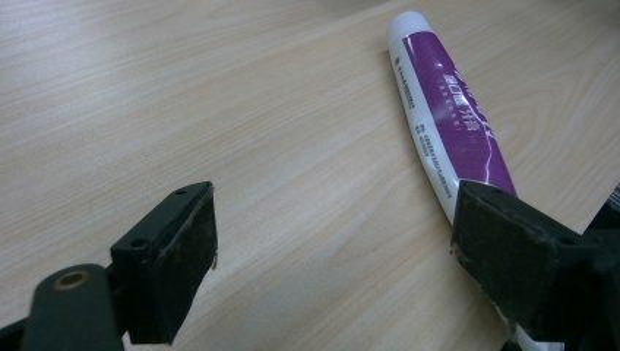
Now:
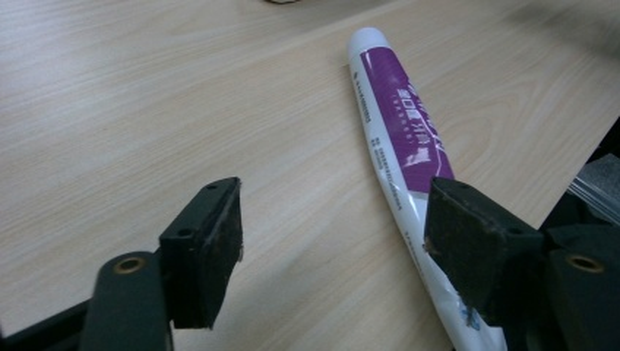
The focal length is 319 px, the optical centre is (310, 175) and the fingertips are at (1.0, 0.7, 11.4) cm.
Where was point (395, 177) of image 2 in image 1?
[443, 164]
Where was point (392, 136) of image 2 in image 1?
[438, 123]
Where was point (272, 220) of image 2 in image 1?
[312, 208]
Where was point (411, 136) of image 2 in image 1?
[459, 123]
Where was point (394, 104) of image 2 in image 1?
[440, 90]
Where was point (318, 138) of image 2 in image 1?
[359, 124]
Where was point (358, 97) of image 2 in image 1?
[401, 83]
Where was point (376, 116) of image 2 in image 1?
[420, 102]
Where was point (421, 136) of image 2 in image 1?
[470, 123]
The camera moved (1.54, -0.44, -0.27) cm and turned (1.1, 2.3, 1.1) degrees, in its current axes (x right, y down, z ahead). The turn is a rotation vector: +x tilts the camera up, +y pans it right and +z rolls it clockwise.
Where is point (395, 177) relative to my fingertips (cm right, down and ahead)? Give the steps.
In image 1: (443, 164)
Lens distortion: small
Without the rotation = (443, 164) rotated by (-1.1, -2.3, -1.1) degrees = (428, 168)
Parallax in x = 428 - 395 = 33 px
Pixels from centre = 428 - 310 = 118 px
Depth = (focal length * move right - pixels from centre * move ahead) / parallax = (319 * 1.54 - 118 * (-0.27)) / 33 = (491.26 - (-31.86)) / 33 = 523.12 / 33 = 15.9 cm
Right of the camera = (x - centre x) * depth / focal length = (395 - 310) * 15.9 / 319 = 4.2 cm
Down from the camera = (y - centre y) * depth / focal length = (177 - 175) * 15.9 / 319 = 0.1 cm
Offset = (right, down, depth) - fingertips = (4.2, 0.1, 15.9) - (1.0, 0.7, 11.4) = (3.2, -0.6, 4.5) cm
Between the fingers? no
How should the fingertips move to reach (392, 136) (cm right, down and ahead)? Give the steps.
In image 1: (438, 123)
Lens distortion: small
Without the rotation = (438, 123) rotated by (-1.1, -2.3, -1.1) degrees = (422, 128)
Parallax in x = 422 - 392 = 30 px
Pixels from centre = 422 - 310 = 112 px
Depth = (focal length * move right - pixels from centre * move ahead) / parallax = (319 * 1.54 - 112 * (-0.27)) / 30 = (491.26 - (-30.24)) / 30 = 521.5 / 30 = 17.4 cm
Right of the camera = (x - centre x) * depth / focal length = (392 - 310) * 17.4 / 319 = 4.5 cm
Down from the camera = (y - centre y) * depth / focal length = (136 - 175) * 17.4 / 319 = -2.1 cm
Offset = (right, down, depth) - fingertips = (4.5, -2.1, 17.4) - (1.0, 0.7, 11.4) = (3.5, -2.8, 6.0) cm
Between the fingers? no
